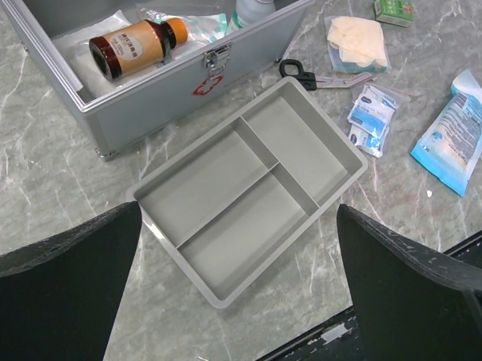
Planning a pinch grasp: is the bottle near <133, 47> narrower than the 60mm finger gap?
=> Yes
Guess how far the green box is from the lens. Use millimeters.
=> 510mm
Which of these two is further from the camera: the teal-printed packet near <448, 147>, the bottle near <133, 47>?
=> The teal-printed packet
